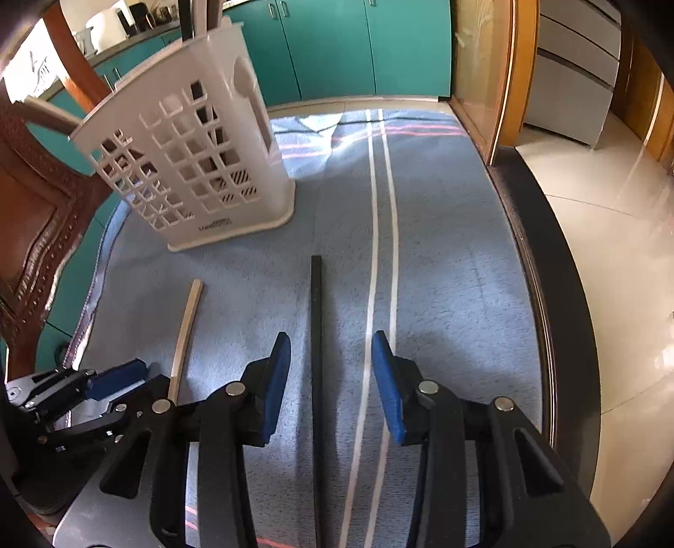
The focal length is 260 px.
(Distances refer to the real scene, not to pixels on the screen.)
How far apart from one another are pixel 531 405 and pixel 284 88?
5.400 ft

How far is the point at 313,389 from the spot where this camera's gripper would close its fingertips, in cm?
3.1

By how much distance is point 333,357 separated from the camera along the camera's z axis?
14.5cm

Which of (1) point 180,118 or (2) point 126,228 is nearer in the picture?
(1) point 180,118

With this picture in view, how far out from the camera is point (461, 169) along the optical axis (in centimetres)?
18.5

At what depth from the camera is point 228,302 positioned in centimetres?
18.0

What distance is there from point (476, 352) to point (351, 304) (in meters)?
0.080

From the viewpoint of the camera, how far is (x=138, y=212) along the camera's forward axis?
0.579 feet

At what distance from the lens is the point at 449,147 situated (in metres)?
0.202

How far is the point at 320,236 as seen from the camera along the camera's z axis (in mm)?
192

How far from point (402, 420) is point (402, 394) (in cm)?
1.0

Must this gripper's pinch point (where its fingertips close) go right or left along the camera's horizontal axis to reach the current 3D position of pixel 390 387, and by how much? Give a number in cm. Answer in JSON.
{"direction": "right", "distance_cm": 1.9}

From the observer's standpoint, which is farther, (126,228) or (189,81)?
(126,228)

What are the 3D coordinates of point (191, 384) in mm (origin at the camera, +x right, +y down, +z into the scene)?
(-99, 77, 150)

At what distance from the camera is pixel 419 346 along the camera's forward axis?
0.446 ft

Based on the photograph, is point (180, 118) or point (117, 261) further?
point (117, 261)

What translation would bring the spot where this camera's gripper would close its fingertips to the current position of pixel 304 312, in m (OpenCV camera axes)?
(-0.019, -0.012, 0.034)

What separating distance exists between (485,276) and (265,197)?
0.164 metres

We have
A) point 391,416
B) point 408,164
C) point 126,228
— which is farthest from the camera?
point 126,228

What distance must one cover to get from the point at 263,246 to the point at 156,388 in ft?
0.446

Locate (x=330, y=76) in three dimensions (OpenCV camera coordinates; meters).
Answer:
(-0.012, -1.096, 1.127)

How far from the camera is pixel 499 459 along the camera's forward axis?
44 millimetres

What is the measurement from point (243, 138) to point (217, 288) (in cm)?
11.3

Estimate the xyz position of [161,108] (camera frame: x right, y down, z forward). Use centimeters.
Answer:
(-10.3, -10.0, 10.6)

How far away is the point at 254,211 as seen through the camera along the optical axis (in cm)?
19.6

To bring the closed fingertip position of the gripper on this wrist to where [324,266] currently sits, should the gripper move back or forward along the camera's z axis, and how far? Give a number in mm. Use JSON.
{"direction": "forward", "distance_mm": 48}

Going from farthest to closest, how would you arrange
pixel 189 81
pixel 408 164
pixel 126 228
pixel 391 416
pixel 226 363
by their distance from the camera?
pixel 126 228 > pixel 408 164 > pixel 226 363 > pixel 189 81 > pixel 391 416
